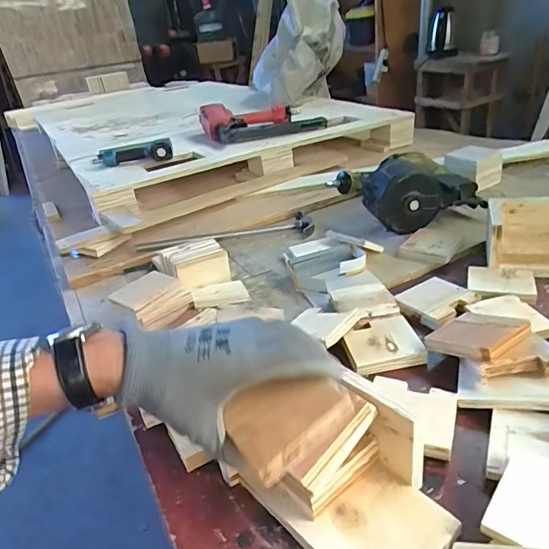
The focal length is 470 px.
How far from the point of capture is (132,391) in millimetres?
340

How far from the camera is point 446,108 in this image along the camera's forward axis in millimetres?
2561

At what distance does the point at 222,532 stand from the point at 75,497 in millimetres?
955

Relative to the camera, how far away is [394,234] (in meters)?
0.910

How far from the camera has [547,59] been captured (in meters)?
2.238

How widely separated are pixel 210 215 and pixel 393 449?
2.380ft

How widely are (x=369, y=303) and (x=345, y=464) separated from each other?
1.004 ft

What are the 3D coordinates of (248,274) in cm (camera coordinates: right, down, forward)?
(-4.7, -0.1, 84.3)

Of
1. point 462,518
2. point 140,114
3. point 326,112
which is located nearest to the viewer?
point 462,518

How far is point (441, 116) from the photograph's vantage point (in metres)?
2.598

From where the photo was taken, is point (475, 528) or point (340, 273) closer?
point (475, 528)

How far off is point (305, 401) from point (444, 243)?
55.5 cm

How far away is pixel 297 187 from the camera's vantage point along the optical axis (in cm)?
111.7

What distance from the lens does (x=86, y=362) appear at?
1.125 feet

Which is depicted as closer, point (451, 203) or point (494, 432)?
point (494, 432)

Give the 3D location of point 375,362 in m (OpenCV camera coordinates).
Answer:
(0.123, 0.106, 0.568)

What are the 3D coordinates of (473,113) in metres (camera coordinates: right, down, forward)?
(1.062, -0.860, 2.498)

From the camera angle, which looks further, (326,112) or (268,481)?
(326,112)

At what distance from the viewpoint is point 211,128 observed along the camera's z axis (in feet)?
4.215

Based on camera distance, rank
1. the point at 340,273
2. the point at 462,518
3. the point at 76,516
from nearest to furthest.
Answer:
the point at 462,518 < the point at 340,273 < the point at 76,516

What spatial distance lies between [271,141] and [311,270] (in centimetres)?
54.5

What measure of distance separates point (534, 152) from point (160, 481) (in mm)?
1115

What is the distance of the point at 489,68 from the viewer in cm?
234.2
